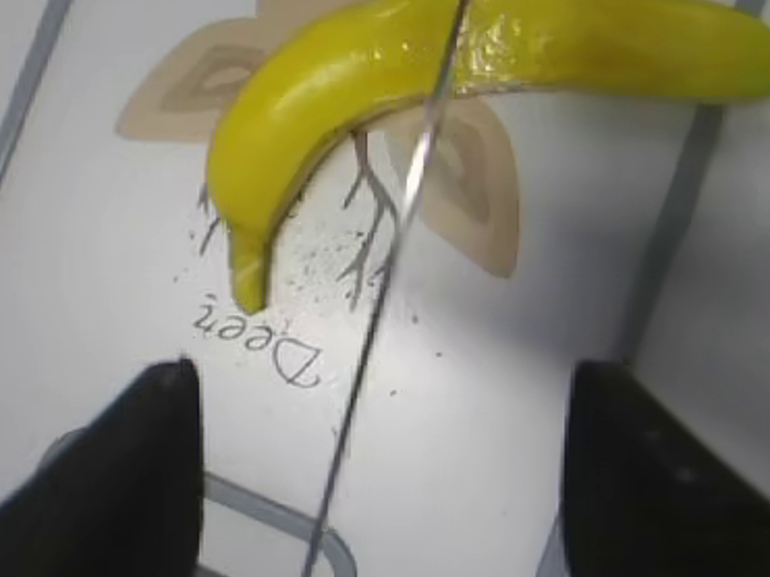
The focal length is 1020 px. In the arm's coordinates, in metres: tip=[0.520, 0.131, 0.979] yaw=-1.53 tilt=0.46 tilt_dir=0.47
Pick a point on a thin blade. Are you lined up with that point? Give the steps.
Thin blade: at (414, 179)
Where the gripper would land: (499, 312)
Gap right in the picture: about -0.027 m
Gap up in the picture: about 0.041 m
Picture right, in the arm's axes = (cos(yaw), sin(yaw)) = (cos(-1.53), sin(-1.53)) = (0.041, -0.999)
Picture up, in the arm's axes = (-sin(yaw), cos(yaw)) = (0.999, 0.041)
Move = gap right * picture right + gap up * picture up = -0.027 * (0.041, -0.999) + 0.041 * (0.999, 0.041) = (0.040, 0.029) m
Goal = tip + move = (0.520, 0.131) + (0.040, 0.029) = (0.560, 0.160) m
Length of the move = sqrt(0.040^2 + 0.029^2) = 0.049 m
Lined up (within 0.02 m)? 0.049 >= 0.02, so no
